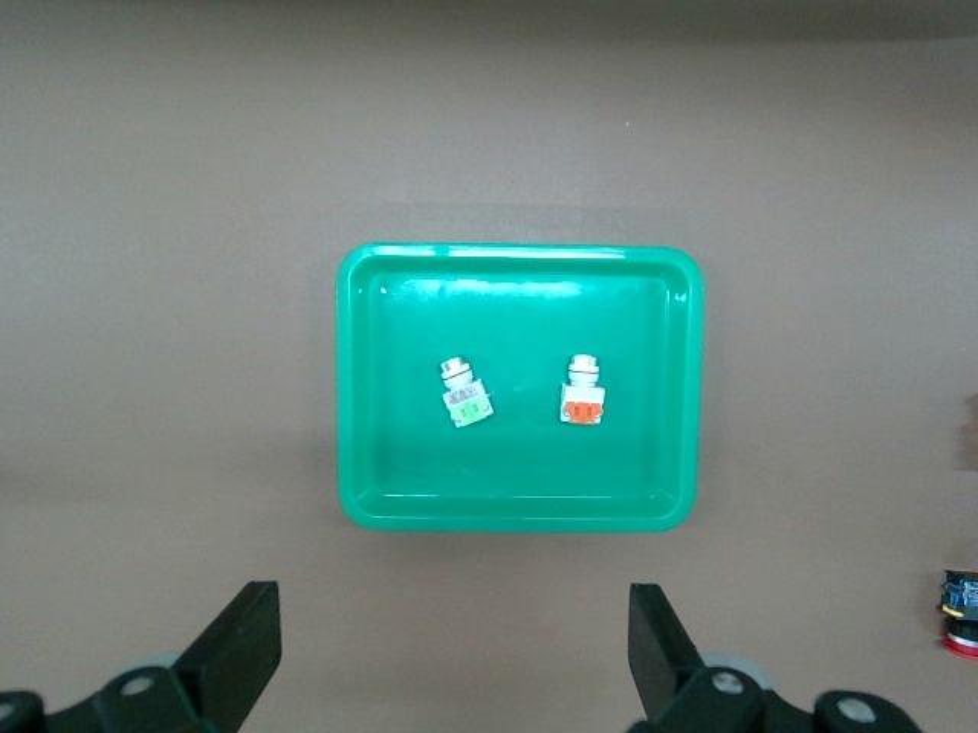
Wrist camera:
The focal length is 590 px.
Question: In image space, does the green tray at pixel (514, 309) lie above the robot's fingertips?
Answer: Yes.

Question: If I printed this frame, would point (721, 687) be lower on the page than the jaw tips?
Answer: Yes.

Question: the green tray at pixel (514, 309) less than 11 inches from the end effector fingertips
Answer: No.

